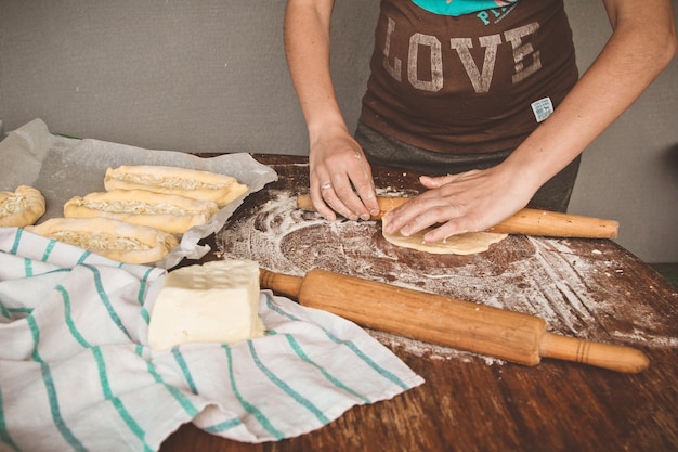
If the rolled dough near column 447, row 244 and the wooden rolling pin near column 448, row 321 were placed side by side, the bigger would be the wooden rolling pin.
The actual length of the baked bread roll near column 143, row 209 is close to 186 millimetres.
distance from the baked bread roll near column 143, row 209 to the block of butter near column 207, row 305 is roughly 351 millimetres
